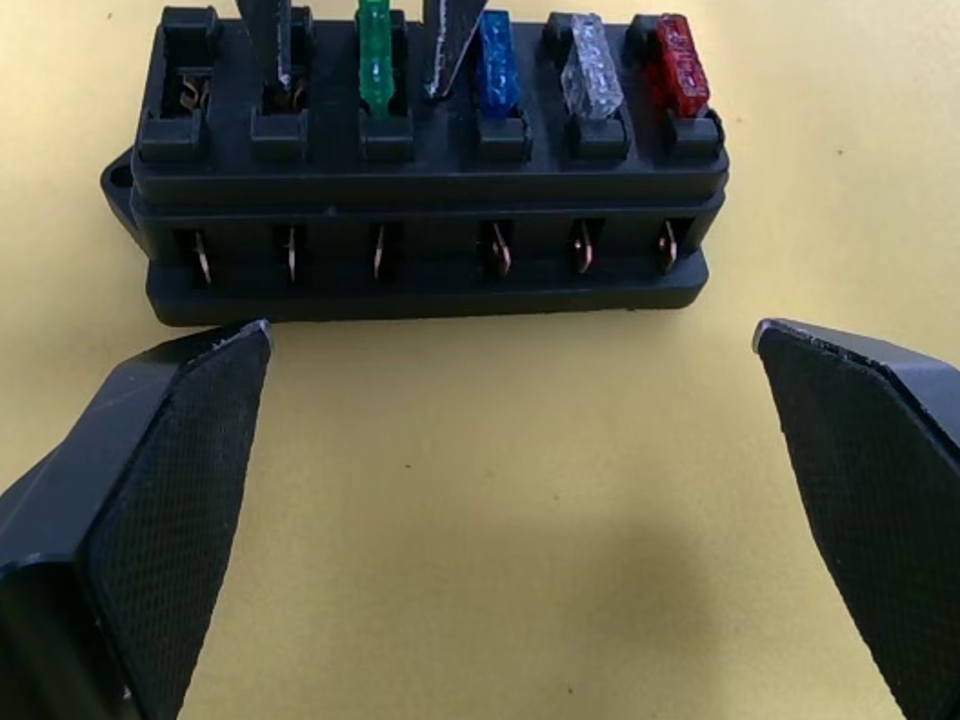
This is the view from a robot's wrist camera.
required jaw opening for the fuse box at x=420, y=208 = 4.9 centimeters
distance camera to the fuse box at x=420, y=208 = 10.9 centimeters
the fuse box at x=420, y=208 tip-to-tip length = 10.3 centimeters
